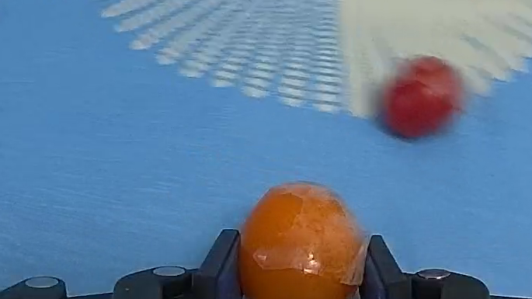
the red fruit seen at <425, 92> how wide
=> Roughly 0.034 meters
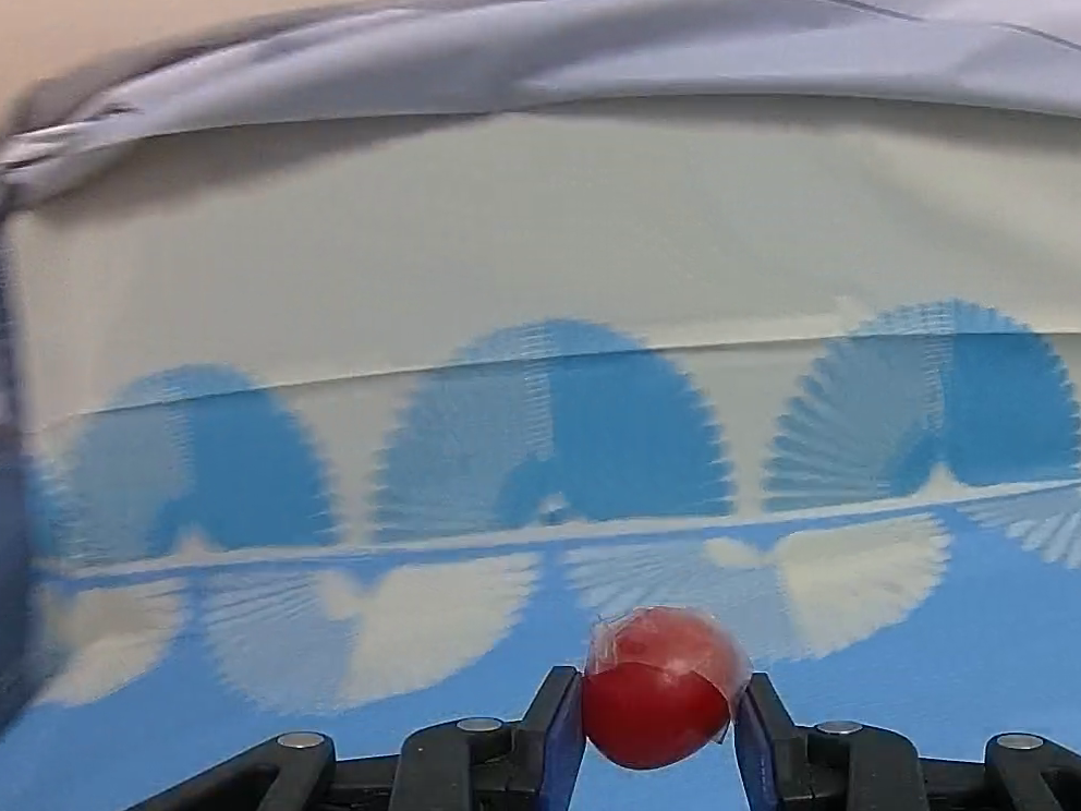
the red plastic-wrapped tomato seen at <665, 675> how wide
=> Roughly 0.026 meters
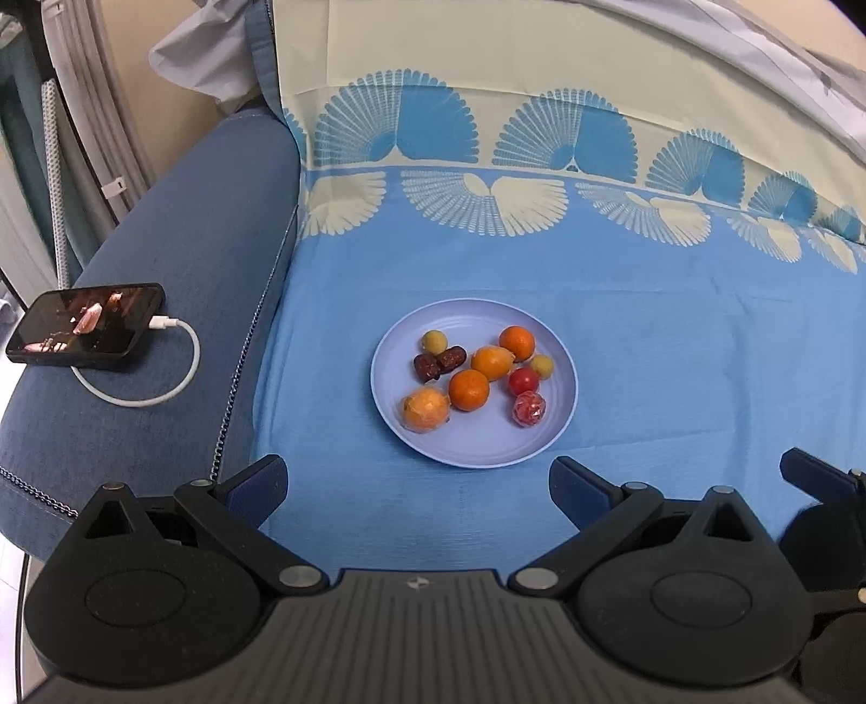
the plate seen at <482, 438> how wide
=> Roughly 0.199 meters
